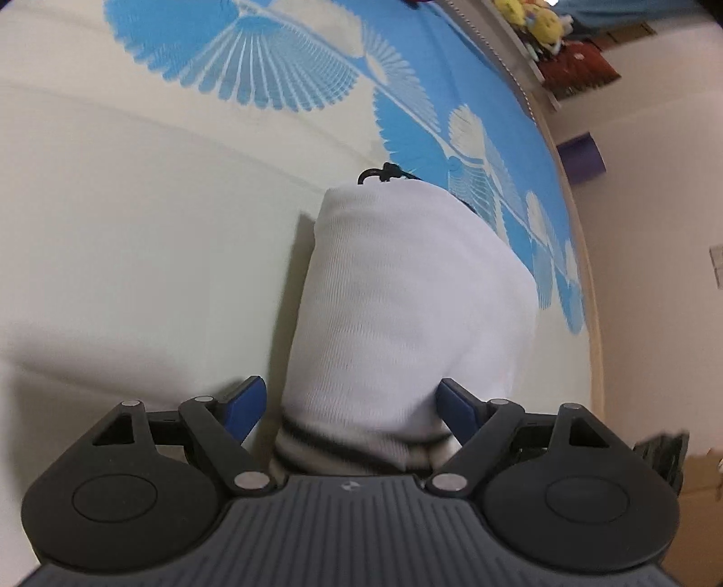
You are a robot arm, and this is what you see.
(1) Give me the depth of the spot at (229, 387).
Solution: That's 13.9cm.
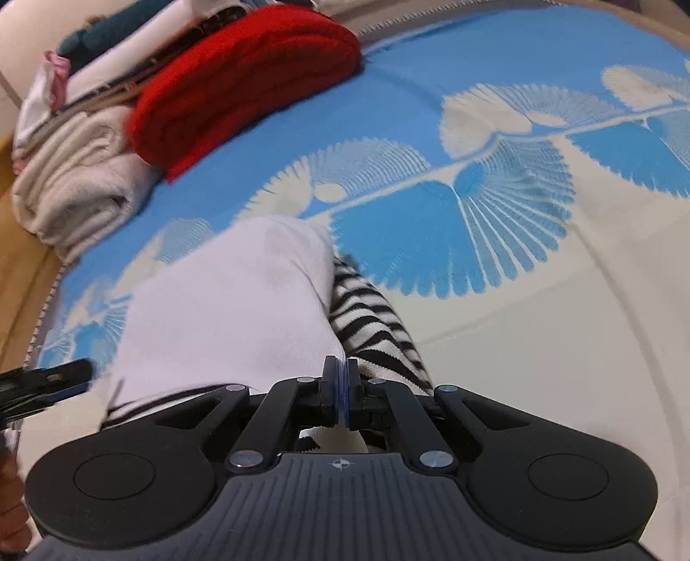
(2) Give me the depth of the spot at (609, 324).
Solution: That's 16.2cm.
